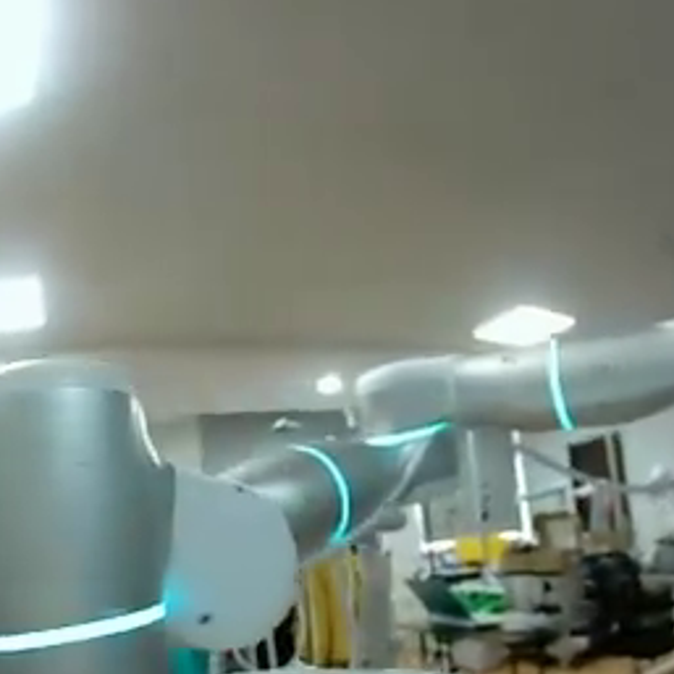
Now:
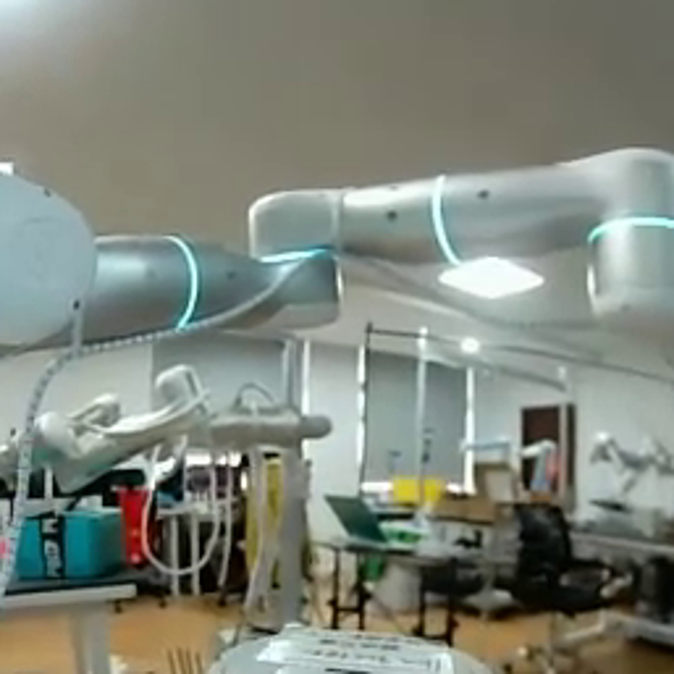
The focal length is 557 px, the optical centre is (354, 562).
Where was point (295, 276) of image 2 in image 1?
[424, 459]
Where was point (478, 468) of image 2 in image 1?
[537, 517]
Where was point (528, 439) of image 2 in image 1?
[580, 477]
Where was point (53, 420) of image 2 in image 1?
hidden
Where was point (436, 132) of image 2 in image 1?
[456, 197]
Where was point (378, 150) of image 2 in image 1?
[402, 222]
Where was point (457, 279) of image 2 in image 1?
[491, 333]
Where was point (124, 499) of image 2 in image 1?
hidden
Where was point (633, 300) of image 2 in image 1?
out of view
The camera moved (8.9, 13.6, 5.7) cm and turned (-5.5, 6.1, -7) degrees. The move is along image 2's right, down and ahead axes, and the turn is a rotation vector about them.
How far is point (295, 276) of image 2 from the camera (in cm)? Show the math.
In image 1: (424, 459)
Lens distortion: too large to triangulate
Estimated depth ~ 53.0 cm
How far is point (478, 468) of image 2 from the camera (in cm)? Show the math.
In image 1: (537, 517)
Lens distortion: too large to triangulate
Estimated depth ~ 431.5 cm
